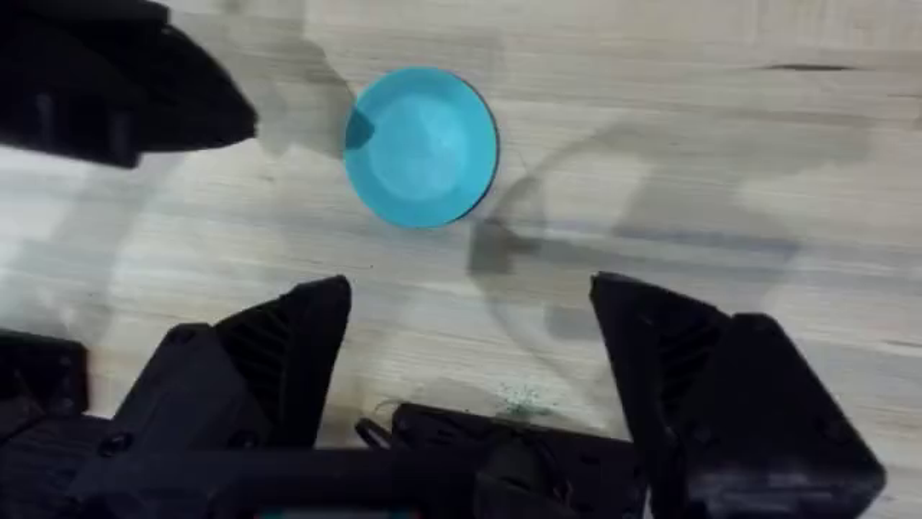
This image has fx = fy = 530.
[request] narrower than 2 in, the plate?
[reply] No.
